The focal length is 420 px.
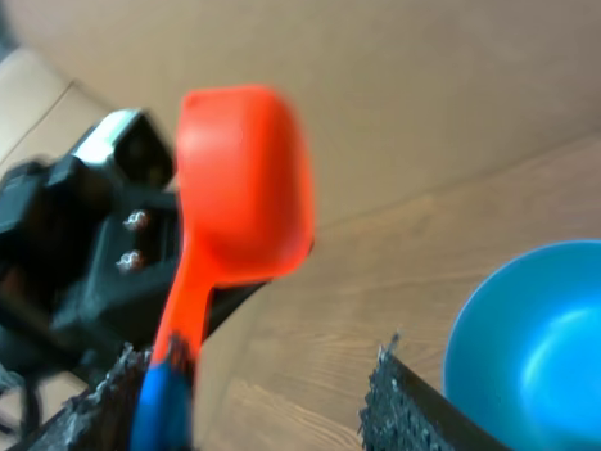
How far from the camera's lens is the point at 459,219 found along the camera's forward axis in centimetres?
58.5

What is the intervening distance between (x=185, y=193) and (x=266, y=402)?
2.423ft

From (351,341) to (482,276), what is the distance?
230 millimetres

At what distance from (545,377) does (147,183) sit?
32.5cm

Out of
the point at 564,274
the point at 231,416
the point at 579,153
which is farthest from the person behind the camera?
the point at 231,416

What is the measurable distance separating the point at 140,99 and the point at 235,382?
627mm

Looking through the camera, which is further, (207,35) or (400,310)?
(400,310)

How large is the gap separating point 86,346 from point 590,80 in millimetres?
474

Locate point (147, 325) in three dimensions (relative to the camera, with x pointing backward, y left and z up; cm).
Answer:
(-13.3, 5.0, -3.3)

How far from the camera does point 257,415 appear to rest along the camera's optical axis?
0.765 metres

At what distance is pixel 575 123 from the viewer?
0.457m

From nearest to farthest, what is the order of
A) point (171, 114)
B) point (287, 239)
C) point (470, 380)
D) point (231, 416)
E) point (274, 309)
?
point (287, 239) < point (470, 380) < point (171, 114) < point (231, 416) < point (274, 309)

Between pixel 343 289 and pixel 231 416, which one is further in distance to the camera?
pixel 231 416

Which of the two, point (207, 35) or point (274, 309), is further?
point (274, 309)

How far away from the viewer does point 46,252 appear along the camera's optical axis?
0.422ft

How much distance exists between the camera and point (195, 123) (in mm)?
109

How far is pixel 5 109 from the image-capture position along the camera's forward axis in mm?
708

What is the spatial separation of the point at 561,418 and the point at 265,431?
52.0 cm

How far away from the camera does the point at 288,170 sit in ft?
0.367

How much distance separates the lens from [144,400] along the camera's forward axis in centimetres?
7.5

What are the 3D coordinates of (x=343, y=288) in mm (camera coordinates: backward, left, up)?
(-751, -75, -112)

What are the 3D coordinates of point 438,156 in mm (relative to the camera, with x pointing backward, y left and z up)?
(-576, -185, 94)

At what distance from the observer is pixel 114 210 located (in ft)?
0.513
